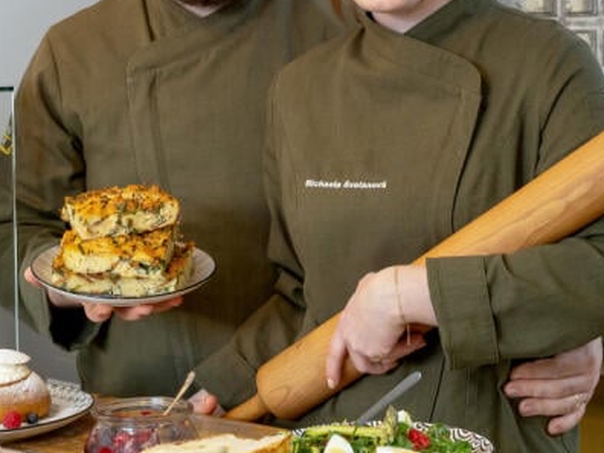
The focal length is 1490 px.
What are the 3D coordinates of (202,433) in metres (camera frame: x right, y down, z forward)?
(-0.13, 0.28, 2.04)

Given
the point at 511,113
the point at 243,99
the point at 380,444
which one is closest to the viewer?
the point at 380,444

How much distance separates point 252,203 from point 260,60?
0.80ft

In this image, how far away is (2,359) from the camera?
2076mm

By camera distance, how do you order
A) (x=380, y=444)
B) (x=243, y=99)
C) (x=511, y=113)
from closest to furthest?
(x=380, y=444) → (x=511, y=113) → (x=243, y=99)

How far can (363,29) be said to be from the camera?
2.24 metres

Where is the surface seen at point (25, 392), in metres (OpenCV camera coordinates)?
(-0.37, 0.22, 2.07)

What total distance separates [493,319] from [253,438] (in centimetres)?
34

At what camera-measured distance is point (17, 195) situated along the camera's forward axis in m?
2.52

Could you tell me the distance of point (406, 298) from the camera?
1933mm

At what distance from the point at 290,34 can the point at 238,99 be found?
160 mm

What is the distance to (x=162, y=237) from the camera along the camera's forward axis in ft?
7.04

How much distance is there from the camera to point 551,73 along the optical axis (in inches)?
81.9

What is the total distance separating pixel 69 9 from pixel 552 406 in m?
3.79

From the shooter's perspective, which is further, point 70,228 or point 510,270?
point 70,228

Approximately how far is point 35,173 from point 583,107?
0.96 meters

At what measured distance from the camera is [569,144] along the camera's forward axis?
2.06 metres

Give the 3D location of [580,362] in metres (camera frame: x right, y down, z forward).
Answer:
(0.41, 0.20, 2.16)

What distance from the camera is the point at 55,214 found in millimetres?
2552

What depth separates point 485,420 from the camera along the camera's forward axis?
7.01ft

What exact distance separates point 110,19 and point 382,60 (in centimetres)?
63

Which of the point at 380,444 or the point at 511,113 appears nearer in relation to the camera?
the point at 380,444

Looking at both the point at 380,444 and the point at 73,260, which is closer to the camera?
the point at 380,444
